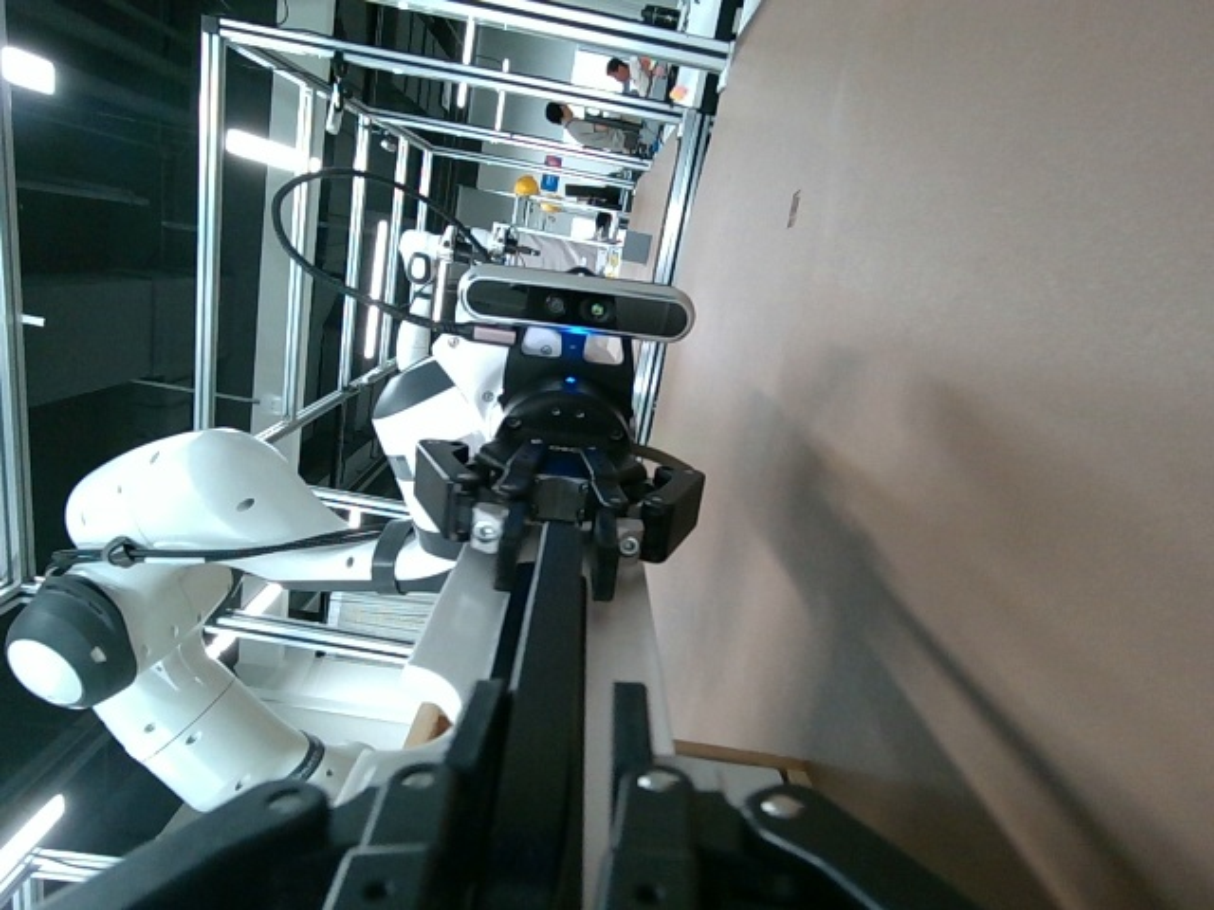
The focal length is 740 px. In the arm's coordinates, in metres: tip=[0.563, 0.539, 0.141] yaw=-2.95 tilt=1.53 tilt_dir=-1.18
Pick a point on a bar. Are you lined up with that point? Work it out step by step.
Bar: pixel (554, 626)
Going straight down, the gripper lands at: (1178, 809)
Offset right in the image ≈ 0.006 m, ignoring height (the point only appears left of the landing spot because of the viewpoint)
Offset up in the image ≈ 0.030 m
Image right, in the arm's axes = (cos(yaw), sin(yaw)) = (cos(-2.95), sin(-2.95)) = (-0.982, -0.190)
Image up, in the arm's axes = (-sin(yaw), cos(yaw)) = (0.190, -0.982)
Move = offset right × image right + offset up × image up = 0.006 × (-0.982, -0.190) + 0.030 × (0.190, -0.982) = (0.000, -0.031) m
Target = tip + move = (0.563, 0.539) + (0.000, -0.031) = (0.563, 0.508) m
Distance to move = √(0.000² + (-0.031)²) = 0.031 m
Lined up (within 0.02 m)? 0.031 ≥ 0.02, so no
